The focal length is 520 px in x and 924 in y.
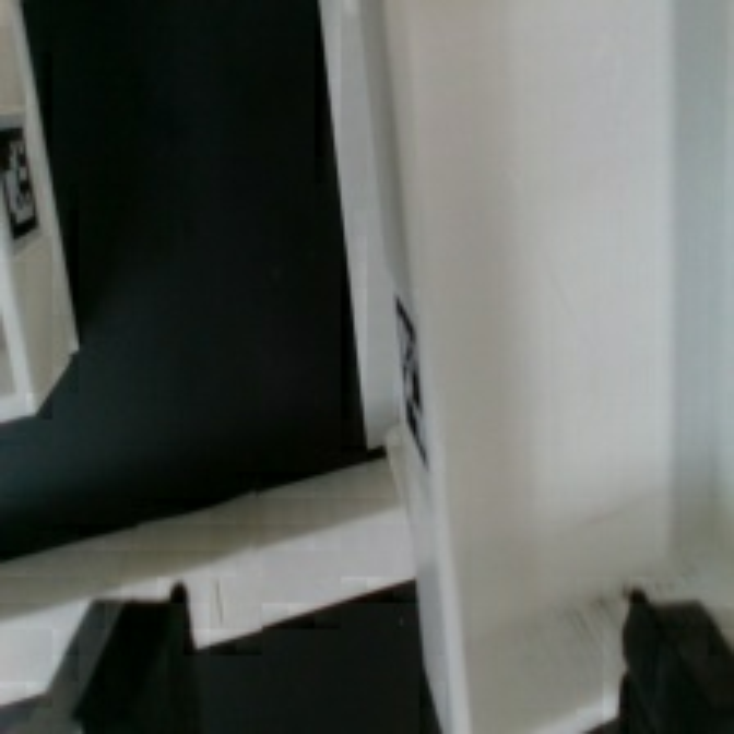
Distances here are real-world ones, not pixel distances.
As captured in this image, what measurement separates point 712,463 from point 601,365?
0.04 m

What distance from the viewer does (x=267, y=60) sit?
0.21 metres

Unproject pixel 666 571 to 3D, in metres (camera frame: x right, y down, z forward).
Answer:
(0.092, 0.037, 0.163)

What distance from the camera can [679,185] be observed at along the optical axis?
146 millimetres

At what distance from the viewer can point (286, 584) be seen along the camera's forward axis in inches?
8.28

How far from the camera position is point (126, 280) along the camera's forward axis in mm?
209

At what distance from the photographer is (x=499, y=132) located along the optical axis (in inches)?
5.30

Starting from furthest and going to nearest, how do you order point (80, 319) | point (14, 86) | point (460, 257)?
point (80, 319)
point (14, 86)
point (460, 257)

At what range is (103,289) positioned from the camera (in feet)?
0.68

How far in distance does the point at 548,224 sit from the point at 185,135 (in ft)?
0.46

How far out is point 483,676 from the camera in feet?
0.50

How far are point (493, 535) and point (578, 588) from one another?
31mm

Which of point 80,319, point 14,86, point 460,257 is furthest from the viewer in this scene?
point 80,319

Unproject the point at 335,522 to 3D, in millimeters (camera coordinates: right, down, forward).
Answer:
(-15, 38, 214)

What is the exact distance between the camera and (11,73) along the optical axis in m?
0.18

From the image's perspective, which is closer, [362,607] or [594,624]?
[594,624]

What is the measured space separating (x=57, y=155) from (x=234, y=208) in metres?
0.07

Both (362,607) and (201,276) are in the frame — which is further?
(362,607)

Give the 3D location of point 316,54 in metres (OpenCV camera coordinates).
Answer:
(-0.023, -0.070, 0.209)

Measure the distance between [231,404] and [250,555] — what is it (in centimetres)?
4.0

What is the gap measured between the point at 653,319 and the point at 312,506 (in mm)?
137

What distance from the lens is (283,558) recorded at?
20.8cm

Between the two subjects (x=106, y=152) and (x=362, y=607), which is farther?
(x=362, y=607)
